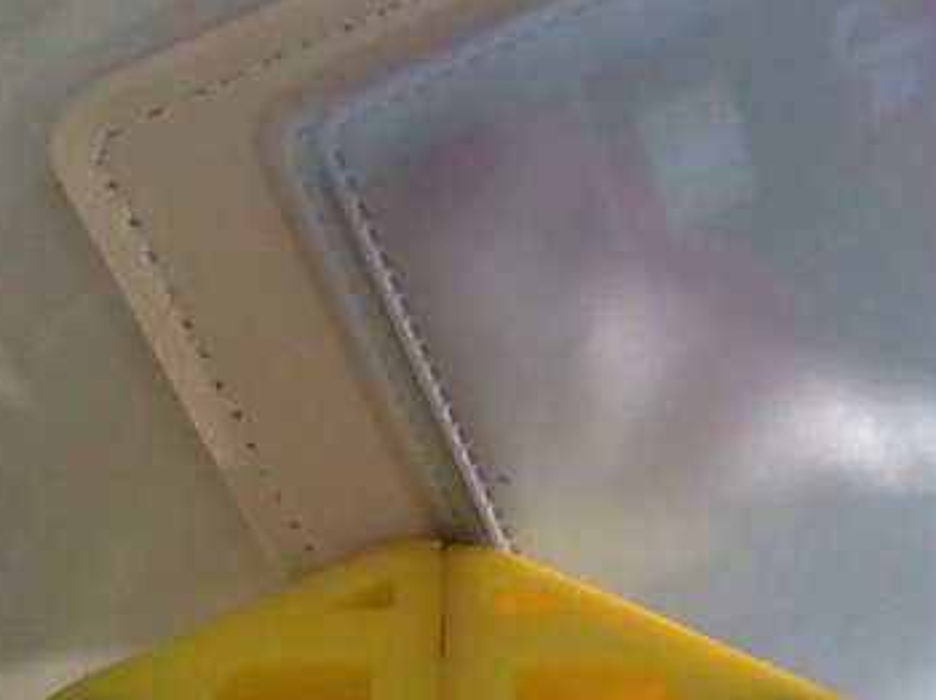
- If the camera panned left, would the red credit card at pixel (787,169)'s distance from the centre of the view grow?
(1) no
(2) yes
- 2
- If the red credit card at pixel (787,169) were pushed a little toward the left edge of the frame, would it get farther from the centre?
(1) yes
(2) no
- 2
